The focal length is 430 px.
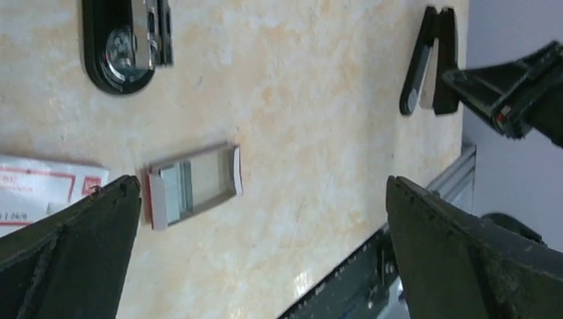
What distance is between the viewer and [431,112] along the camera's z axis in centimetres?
63.9

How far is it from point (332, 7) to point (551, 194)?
0.624 meters

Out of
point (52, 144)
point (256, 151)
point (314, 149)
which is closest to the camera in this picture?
point (52, 144)

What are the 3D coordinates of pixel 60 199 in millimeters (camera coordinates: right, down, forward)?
(-111, 20, 212)

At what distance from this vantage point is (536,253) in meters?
0.086

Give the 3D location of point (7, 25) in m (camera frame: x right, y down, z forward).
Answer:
(-0.127, -0.062, 0.189)

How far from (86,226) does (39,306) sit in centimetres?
2.4

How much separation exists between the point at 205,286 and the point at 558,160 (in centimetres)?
70.3

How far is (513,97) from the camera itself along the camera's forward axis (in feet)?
1.514

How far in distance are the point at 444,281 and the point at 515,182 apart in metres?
0.822

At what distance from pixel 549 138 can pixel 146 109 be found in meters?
0.409

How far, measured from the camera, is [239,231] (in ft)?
1.130

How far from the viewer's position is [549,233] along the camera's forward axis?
2.673ft

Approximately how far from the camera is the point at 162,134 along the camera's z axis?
26.9 cm

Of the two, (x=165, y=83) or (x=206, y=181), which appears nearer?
(x=165, y=83)

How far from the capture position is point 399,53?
520 millimetres

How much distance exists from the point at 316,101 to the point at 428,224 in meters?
0.293

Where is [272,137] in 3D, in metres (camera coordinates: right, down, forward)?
(-0.008, -0.019, 0.356)

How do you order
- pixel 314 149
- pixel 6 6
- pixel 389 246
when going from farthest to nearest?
pixel 389 246 → pixel 314 149 → pixel 6 6

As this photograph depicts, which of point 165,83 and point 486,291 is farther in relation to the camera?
point 165,83

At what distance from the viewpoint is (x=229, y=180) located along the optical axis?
0.315 m

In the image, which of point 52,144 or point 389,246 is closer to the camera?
point 52,144

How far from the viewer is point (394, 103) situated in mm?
533
